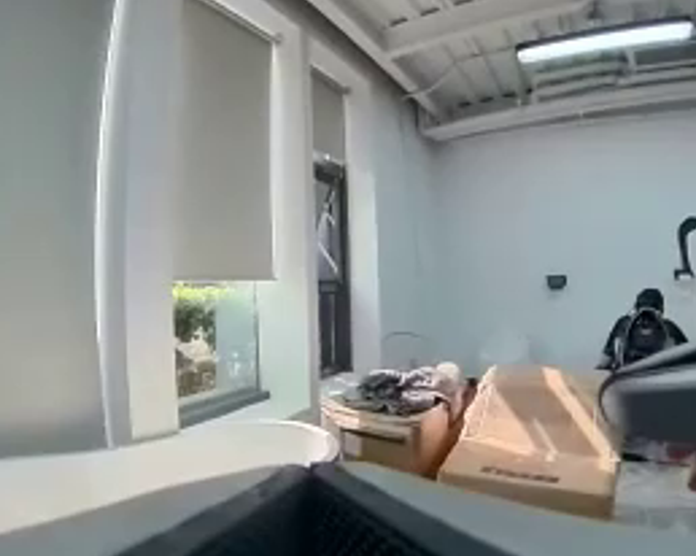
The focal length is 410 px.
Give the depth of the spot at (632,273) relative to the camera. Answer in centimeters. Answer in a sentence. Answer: The spot at (632,273) appears at a camera distance of 325 centimeters.
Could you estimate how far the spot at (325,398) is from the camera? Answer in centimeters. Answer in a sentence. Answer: The picture puts the spot at (325,398) at a depth of 227 centimeters.
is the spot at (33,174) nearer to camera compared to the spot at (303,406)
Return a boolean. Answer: True
